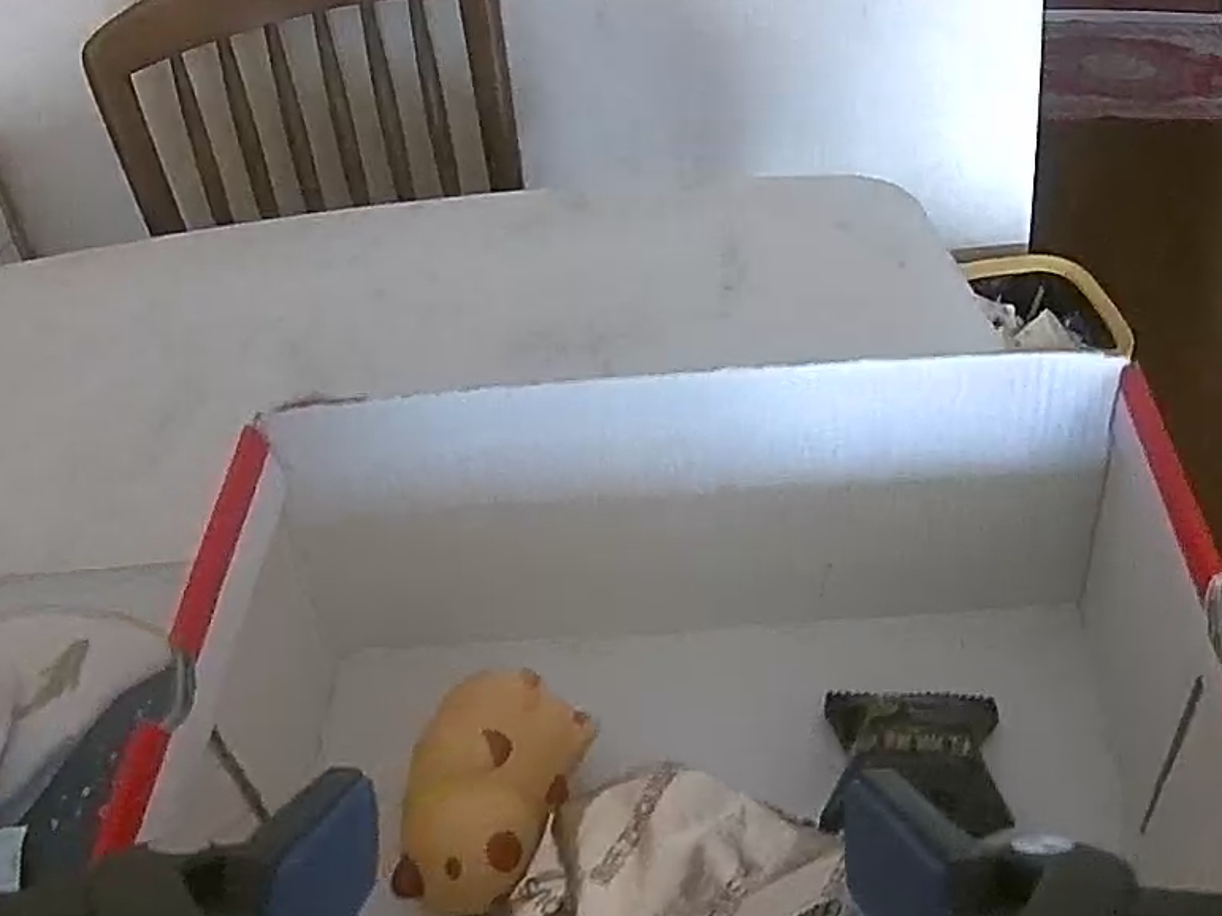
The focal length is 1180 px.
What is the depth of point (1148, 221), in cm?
200.8
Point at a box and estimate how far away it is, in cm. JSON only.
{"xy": [699, 553], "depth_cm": 39.5}
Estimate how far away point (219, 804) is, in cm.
30.9
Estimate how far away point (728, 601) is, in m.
0.408
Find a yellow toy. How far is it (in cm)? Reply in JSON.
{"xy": [496, 761], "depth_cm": 33.3}
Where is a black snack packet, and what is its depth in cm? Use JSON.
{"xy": [927, 739], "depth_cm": 33.2}
